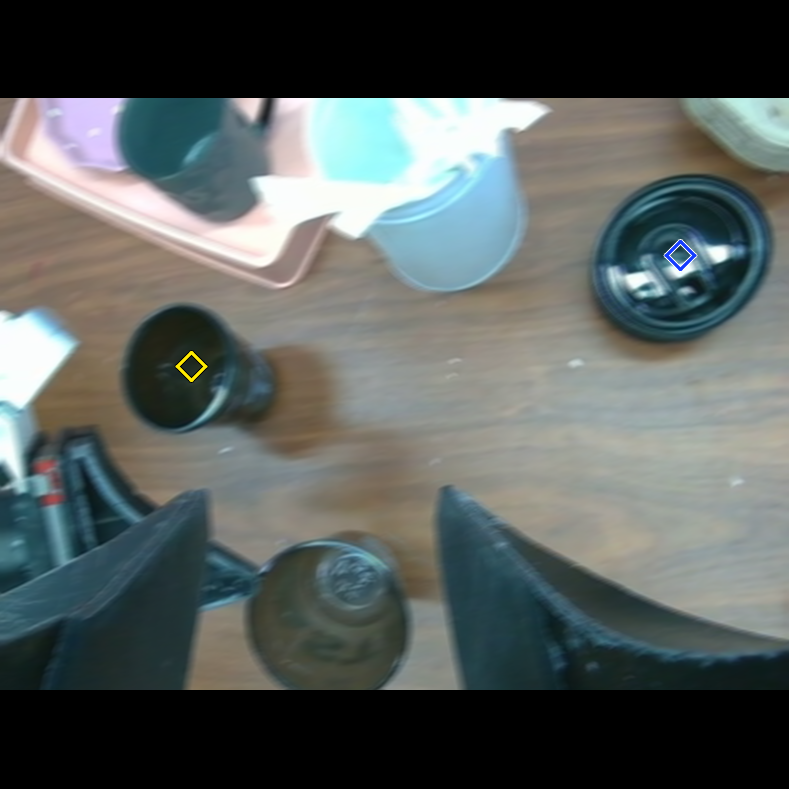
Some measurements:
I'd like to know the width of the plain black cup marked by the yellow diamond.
9.2 cm.
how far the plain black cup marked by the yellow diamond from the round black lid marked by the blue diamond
34.1 cm.
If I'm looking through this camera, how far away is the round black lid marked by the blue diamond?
36.4 cm.
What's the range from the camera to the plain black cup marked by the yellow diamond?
49.2 cm.
